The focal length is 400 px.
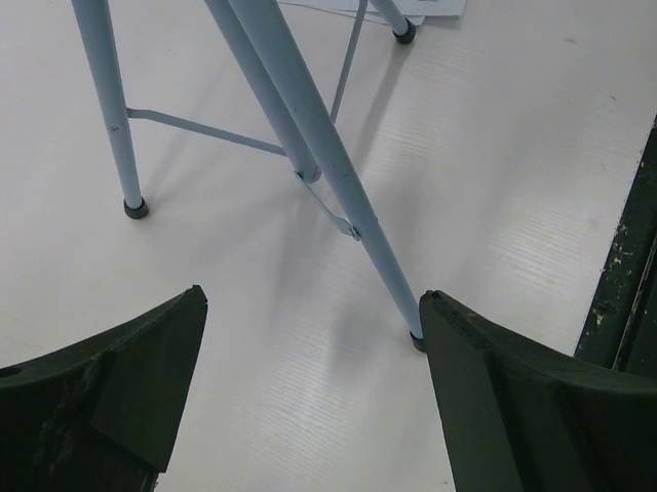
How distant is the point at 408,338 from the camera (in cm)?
32.7

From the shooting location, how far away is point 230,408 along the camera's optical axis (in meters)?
0.33

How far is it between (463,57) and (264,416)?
36.7cm

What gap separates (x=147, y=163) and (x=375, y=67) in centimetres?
24.2

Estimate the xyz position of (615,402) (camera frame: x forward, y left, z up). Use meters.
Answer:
(0.050, -0.036, -0.019)

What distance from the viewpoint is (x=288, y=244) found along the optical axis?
358 mm

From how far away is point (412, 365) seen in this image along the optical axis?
0.32 metres

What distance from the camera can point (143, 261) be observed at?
1.224 ft

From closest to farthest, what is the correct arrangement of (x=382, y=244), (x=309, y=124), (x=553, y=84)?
(x=309, y=124) → (x=382, y=244) → (x=553, y=84)

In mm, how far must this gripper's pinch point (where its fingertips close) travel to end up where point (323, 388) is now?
201

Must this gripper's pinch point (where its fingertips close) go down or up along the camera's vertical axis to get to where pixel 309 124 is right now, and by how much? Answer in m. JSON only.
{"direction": "up", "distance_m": 0.068}

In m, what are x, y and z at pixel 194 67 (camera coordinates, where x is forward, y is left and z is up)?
(0.412, 0.141, 0.190)

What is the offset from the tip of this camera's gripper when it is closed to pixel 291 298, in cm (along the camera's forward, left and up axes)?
(19.8, 2.8, -2.3)

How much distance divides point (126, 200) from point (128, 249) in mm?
53

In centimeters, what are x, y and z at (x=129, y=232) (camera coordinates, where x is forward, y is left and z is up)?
(38.2, 19.2, 1.8)

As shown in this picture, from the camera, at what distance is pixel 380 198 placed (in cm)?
35.5

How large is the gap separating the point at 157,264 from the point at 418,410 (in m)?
0.26

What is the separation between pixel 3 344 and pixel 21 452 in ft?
1.35

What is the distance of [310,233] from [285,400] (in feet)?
0.47

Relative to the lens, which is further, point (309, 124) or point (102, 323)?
point (102, 323)

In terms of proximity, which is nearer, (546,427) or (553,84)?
(546,427)

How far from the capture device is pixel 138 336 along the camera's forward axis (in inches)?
3.86

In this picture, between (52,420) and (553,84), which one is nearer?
(52,420)

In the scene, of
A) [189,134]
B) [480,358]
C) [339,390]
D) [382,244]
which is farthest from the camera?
[189,134]

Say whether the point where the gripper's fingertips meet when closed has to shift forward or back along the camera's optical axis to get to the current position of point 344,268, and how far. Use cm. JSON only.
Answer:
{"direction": "forward", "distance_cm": 19.7}

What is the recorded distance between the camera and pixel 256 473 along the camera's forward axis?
0.32 m

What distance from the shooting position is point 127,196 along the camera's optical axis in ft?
1.11
